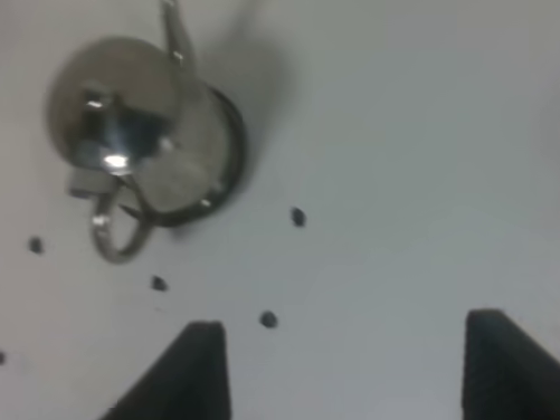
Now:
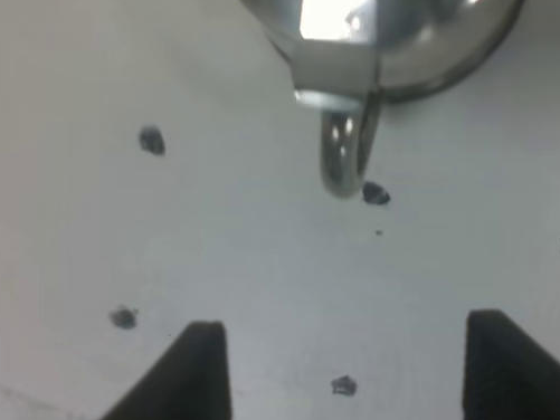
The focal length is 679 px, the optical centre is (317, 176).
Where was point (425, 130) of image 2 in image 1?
[193, 247]
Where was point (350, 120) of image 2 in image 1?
[106, 210]
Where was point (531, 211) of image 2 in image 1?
[244, 299]
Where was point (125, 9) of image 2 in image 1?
[42, 169]
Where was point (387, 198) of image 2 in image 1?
[166, 286]
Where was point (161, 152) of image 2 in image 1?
[42, 251]
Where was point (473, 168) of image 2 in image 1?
[216, 271]
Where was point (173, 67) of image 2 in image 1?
[61, 203]
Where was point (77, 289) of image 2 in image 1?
out of view
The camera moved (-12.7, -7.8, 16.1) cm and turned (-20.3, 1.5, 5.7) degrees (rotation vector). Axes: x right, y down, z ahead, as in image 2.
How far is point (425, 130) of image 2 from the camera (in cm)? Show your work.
Same point in image 1: (193, 247)
Lens distortion: small
Without the rotation = (193, 247) rotated by (20.3, -1.5, -5.7) degrees = (167, 16)
Disparity in x = 167 − 425 = -258 px
Pixels from centre = 167 − 317 = -150 px
Depth = (focal length × move right − pixels from centre × move ahead) / disparity = (679 × (-12.7) − (-150) × 16.1) / (-258) = (-8623.3 − (-2415)) / (-258) = -6208.3 / (-258) = 24.1 cm
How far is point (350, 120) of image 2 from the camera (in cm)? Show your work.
Same point in image 1: (106, 210)
Lens distortion: small
Without the rotation = (106, 210) rotated by (20.3, -1.5, -5.7) degrees = (69, -14)
Disparity in x = 69 − 350 = -281 px
Pixels from centre = 69 − 317 = -248 px
Depth = (focal length × move right − pixels from centre × move ahead) / disparity = (679 × (-12.7) − (-248) × 16.1) / (-281) = (-8623.3 − (-3992.8)) / (-281) = -4630.5 / (-281) = 16.5 cm
